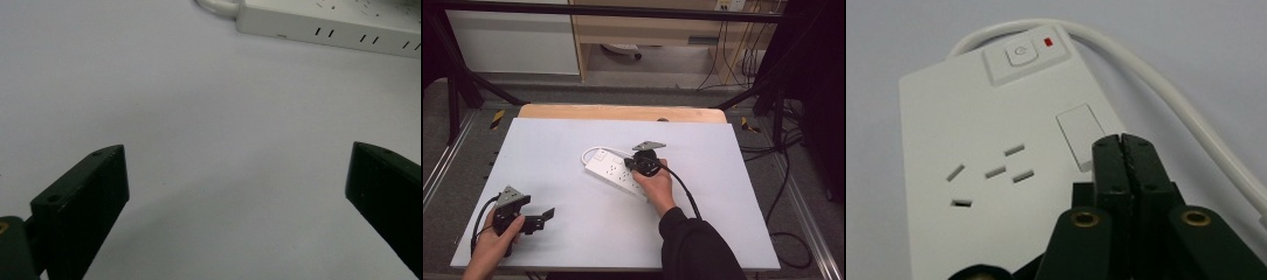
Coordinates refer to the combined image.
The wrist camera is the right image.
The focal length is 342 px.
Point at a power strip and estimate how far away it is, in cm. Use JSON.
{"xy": [987, 189], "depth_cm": 11.9}
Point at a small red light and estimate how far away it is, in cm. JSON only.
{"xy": [1050, 43], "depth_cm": 16.0}
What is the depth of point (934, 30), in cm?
22.9
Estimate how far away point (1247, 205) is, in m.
0.129
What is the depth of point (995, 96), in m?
0.147
